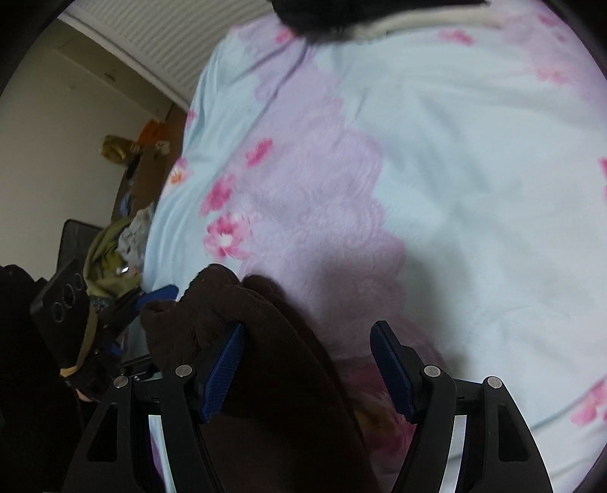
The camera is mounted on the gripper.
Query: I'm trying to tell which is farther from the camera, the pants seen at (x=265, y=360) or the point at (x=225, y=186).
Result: the point at (x=225, y=186)
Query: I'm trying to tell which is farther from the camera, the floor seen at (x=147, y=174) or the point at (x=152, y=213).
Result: the floor seen at (x=147, y=174)
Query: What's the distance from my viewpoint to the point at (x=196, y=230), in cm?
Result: 19.3 centimetres
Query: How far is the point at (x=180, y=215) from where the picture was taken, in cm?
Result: 23.0 centimetres
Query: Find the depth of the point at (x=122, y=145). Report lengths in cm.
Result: 129.7 centimetres
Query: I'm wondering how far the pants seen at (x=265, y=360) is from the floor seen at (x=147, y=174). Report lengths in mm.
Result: 1760 millimetres
